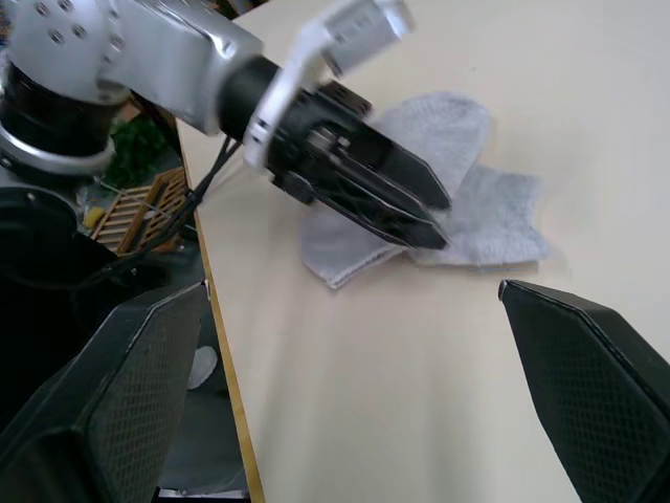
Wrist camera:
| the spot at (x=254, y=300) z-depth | 276 mm. |
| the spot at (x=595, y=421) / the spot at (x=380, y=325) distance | 161 mm. |
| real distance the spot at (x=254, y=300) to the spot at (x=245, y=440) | 90 mm. |
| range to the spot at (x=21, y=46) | 197 mm. |
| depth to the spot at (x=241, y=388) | 237 mm. |
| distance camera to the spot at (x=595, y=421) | 67 mm. |
